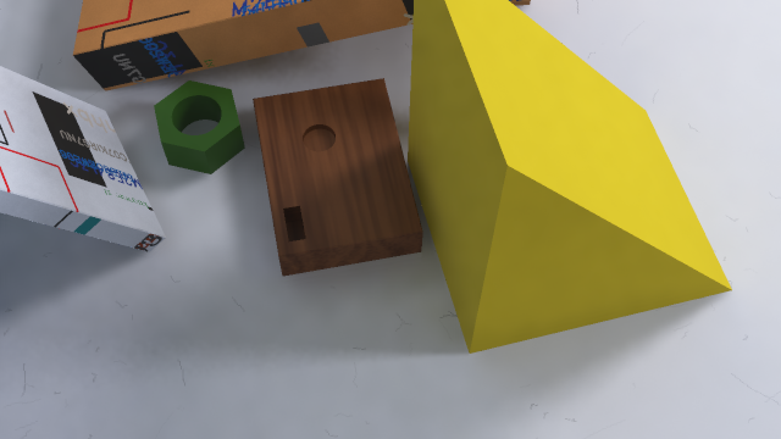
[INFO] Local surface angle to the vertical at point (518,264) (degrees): 0
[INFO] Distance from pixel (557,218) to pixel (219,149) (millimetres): 194
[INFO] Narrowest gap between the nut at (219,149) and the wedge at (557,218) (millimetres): 82
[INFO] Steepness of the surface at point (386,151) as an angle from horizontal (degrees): 0
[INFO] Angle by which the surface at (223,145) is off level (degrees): 89
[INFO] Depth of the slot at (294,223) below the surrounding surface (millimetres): 13
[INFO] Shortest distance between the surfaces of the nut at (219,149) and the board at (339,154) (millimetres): 8
